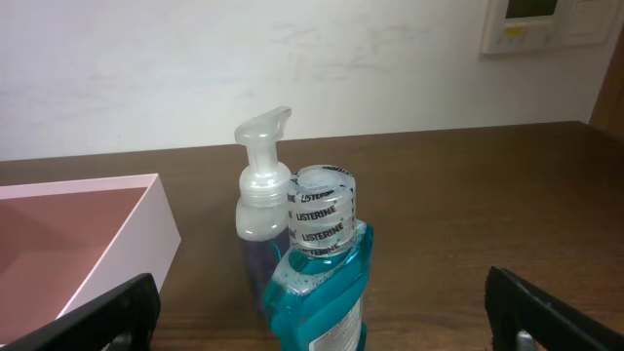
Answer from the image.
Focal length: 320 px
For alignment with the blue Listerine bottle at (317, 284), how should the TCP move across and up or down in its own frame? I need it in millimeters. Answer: right by 4 millimeters / down by 34 millimeters
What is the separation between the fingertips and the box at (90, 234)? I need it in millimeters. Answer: 373 millimeters
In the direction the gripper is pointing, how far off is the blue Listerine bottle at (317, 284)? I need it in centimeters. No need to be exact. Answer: 4 centimeters
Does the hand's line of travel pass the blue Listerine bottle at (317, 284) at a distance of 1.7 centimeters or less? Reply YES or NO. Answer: NO
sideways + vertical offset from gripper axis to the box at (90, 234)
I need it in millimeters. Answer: left by 257 millimeters / down by 144 millimeters
